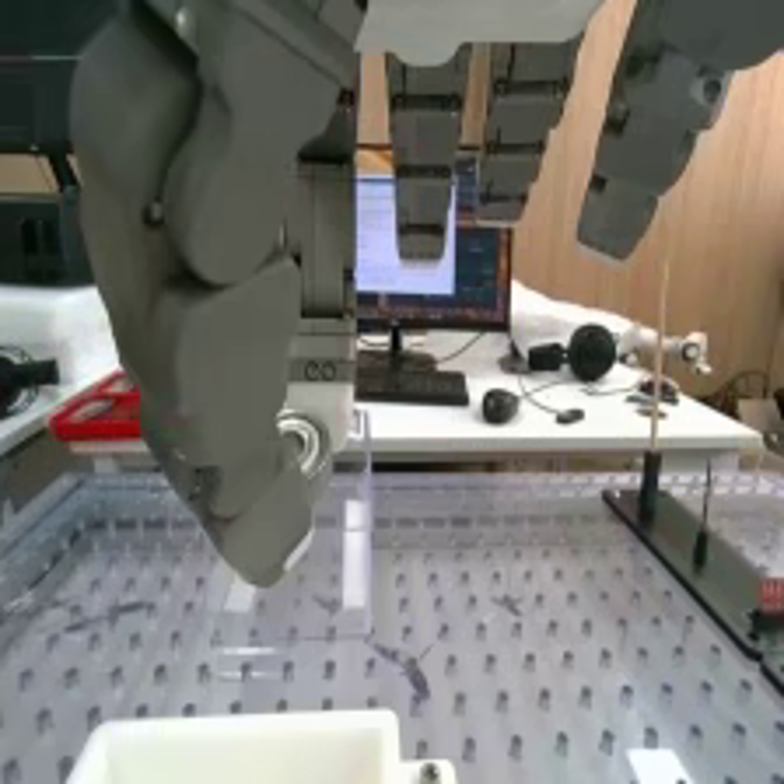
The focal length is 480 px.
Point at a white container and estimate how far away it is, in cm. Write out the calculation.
Position in the image: (358, 747)
Edges: (85, 747), (397, 747)
Size in the image = 397 - 85 = 312 px
Physical size: about 10.8 cm
Distance = focal length * physical size / size in the image = 480 * 10.8 / 312 = 16.6 cm
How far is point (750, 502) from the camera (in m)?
0.480
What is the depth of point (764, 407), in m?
2.368
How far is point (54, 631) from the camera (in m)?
0.297
